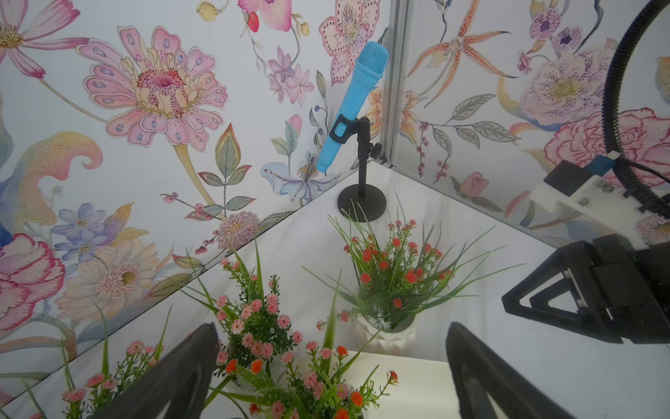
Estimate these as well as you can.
Between pixel (325, 250) and pixel (504, 358), the object deeper in the scene is pixel (325, 250).
A straight line from pixel (468, 302) to pixel (320, 222) would be 30.0 centimetres long.
Along the camera's viewing axis, pixel (119, 215) is 32.3 centimetres out.
Pixel (306, 31) has a depth from the camera of 39.4 centimetres.
